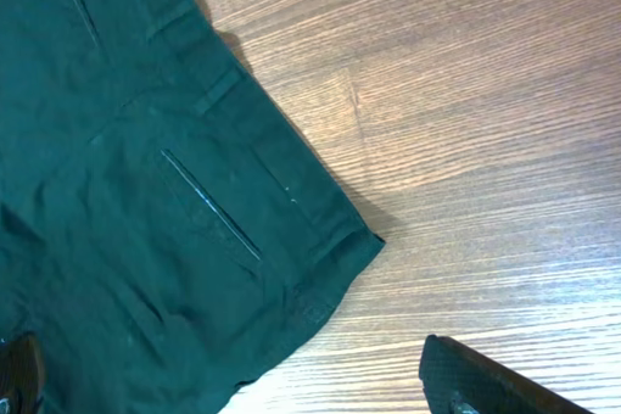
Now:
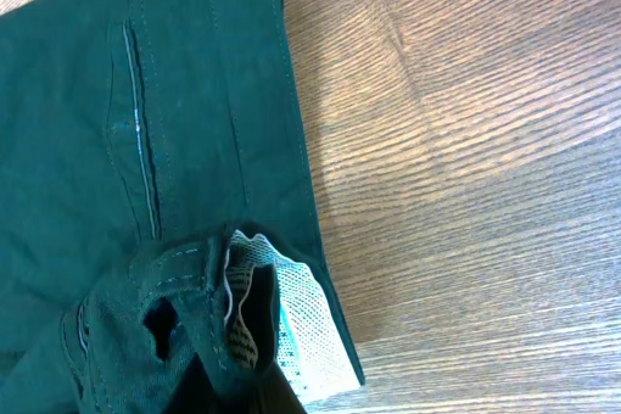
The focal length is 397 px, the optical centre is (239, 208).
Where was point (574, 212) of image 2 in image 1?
[436, 216]
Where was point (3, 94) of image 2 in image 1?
[69, 87]
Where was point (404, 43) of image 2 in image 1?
[359, 102]
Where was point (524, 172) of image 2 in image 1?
[414, 190]
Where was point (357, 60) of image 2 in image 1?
[329, 108]
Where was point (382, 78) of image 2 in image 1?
[343, 122]
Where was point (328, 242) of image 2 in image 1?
hidden
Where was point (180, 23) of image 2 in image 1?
[215, 63]
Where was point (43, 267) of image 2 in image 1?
[97, 218]
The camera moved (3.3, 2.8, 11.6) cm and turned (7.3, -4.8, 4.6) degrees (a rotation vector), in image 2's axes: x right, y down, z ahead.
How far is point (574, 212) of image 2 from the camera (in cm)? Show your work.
In image 1: (436, 216)
Lens distortion: small
With the camera's turn undone = (436, 216) rotated by (-7.3, 4.8, -4.6) degrees = (483, 250)
Shift in x = 483 - 574 = -91 px
Pixels from centre = 483 - 239 = 244 px
Depth = (focal length * move right - pixels from centre * move ahead) / shift = (397 * 3.3 - 244 * 11.6) / (-91) = (1310.1 - 2830.4) / (-91) = -1520.3 / (-91) = 16.7 cm
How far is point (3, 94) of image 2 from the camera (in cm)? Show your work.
In image 1: (69, 87)
Lens distortion: small
With the camera's turn undone = (69, 87) rotated by (-7.3, 4.8, -4.6) degrees = (105, 155)
Shift in x = 105 - 3 = 102 px
Pixels from centre = 105 - 239 = -134 px
Depth = (focal length * move right - pixels from centre * move ahead) / shift = (397 * 3.3 - (-134) * 11.6) / 102 = (1310.1 - (-1554.4)) / 102 = 2864.5 / 102 = 28.1 cm
